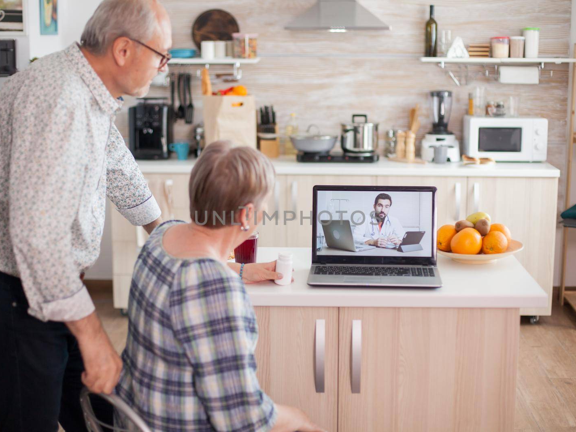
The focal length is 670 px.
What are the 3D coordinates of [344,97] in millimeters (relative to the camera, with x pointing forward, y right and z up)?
(4192, 351, 740)

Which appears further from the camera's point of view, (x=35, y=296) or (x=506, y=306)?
(x=506, y=306)

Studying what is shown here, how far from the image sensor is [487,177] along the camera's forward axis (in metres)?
3.67

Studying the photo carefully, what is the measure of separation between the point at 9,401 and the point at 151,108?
2.64 meters

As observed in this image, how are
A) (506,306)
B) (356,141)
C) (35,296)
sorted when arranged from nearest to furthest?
(35,296) → (506,306) → (356,141)

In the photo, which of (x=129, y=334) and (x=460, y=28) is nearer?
(x=129, y=334)

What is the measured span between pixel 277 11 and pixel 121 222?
1582 millimetres

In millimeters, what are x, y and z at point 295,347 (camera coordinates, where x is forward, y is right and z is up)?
(1920, 21, -377)

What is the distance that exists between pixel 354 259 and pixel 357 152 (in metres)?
1.89

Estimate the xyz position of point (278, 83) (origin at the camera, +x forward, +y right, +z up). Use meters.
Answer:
(4.19, -0.06, 0.83)

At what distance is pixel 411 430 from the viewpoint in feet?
6.36

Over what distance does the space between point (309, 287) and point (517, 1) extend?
114 inches

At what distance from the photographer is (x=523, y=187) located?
144 inches

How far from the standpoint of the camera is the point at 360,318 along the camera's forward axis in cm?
189

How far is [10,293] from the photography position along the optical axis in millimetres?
1521

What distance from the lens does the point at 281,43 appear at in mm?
4141

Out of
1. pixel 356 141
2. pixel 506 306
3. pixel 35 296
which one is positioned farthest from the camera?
pixel 356 141

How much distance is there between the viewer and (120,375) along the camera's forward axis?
145 centimetres

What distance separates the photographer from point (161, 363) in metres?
1.35

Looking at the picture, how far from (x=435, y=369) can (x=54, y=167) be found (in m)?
1.17

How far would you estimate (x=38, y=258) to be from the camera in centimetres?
135

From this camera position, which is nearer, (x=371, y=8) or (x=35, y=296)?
(x=35, y=296)

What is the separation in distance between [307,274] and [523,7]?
110 inches
